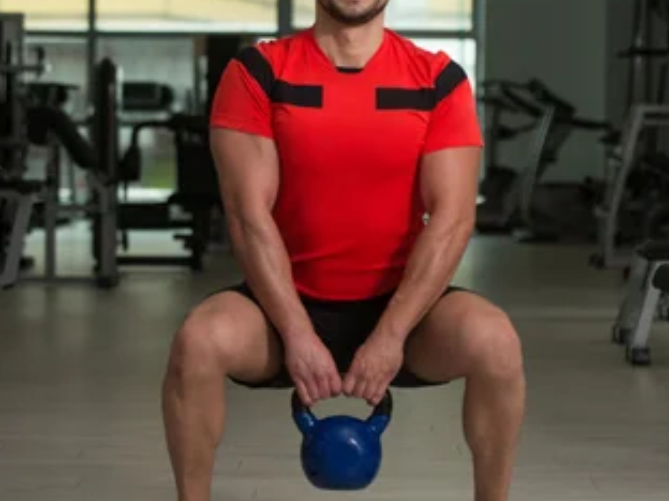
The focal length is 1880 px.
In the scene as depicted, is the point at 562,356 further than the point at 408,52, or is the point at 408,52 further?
the point at 562,356

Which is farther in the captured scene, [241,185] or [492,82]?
[492,82]

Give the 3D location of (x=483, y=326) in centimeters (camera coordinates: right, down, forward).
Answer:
(22, 11, 272)

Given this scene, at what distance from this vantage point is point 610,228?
971cm

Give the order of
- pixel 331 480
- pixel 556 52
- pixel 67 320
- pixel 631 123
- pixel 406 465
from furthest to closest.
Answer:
pixel 556 52
pixel 631 123
pixel 67 320
pixel 406 465
pixel 331 480

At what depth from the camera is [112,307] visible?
7.49 metres

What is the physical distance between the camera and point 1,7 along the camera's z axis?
16.4 meters

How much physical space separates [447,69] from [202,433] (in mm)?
656

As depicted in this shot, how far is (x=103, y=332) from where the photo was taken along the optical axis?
21.2 ft

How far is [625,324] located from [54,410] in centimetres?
233

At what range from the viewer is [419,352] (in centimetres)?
280

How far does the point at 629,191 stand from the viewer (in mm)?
11822

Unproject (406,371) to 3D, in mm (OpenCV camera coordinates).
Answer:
(108, 183, 2839)

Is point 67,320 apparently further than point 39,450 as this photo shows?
Yes

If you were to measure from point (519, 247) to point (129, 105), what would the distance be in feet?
18.3

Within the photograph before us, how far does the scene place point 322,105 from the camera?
9.09 feet

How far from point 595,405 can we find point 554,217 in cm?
882

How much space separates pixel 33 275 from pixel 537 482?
18.3 ft

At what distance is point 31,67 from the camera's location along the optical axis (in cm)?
919

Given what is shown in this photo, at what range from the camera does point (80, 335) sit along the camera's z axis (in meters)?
6.40

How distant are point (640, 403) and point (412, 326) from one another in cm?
217

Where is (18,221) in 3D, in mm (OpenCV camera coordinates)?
(-1084, -99, 6469)

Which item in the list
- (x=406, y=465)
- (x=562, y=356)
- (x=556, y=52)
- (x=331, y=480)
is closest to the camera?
(x=331, y=480)
